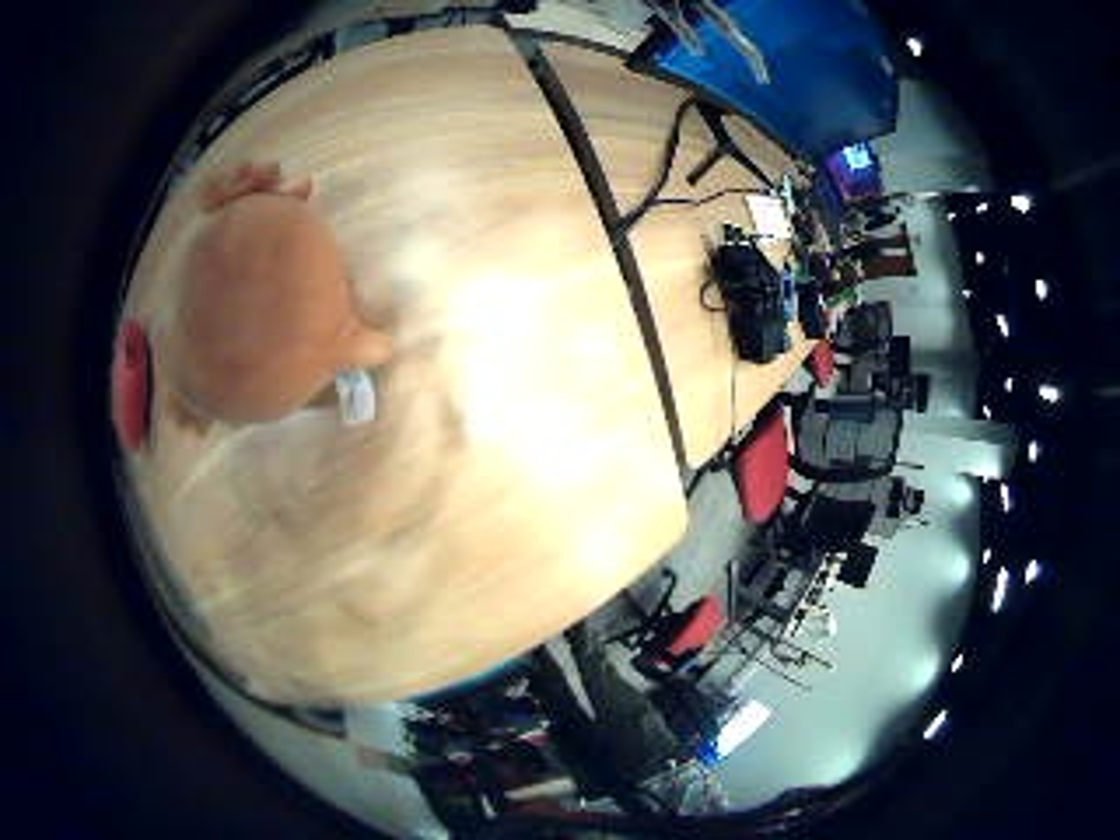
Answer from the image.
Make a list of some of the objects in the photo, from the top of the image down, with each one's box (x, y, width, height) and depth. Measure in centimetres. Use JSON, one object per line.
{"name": "small white object", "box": [746, 192, 45, 50], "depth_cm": 48.1}
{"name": "red object", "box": [808, 340, 28, 45], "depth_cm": 141.6}
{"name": "small white object", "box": [336, 371, 42, 56], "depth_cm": 13.5}
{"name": "red object", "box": [735, 410, 56, 112], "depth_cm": 91.1}

